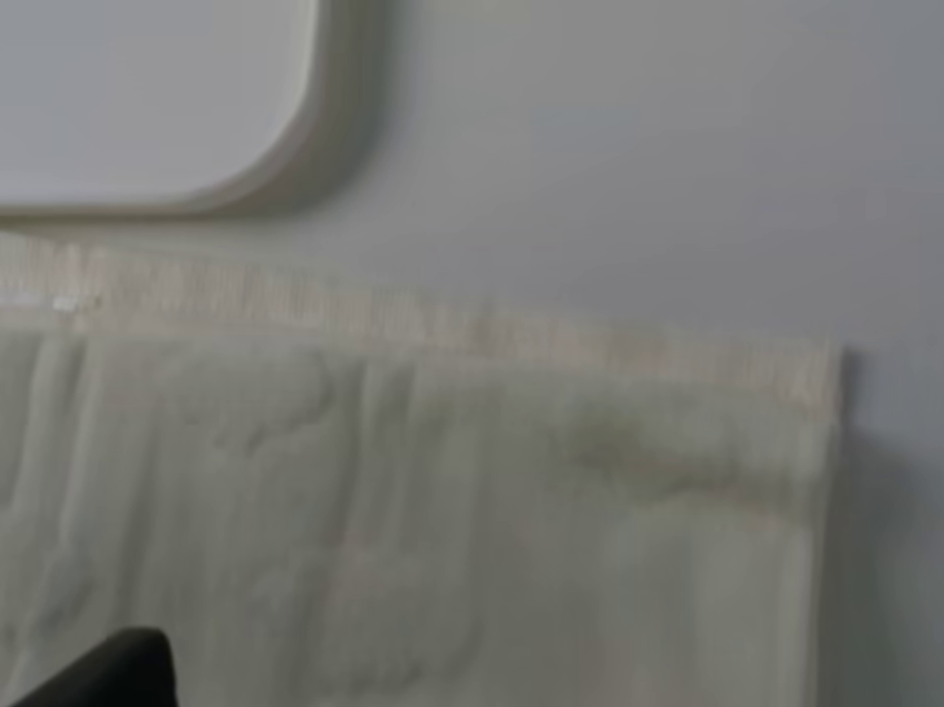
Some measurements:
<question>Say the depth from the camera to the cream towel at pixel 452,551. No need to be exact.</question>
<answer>Approx. 219 millimeters.</answer>
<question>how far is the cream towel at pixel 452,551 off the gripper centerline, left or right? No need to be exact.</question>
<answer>Left: 18 millimeters.</answer>
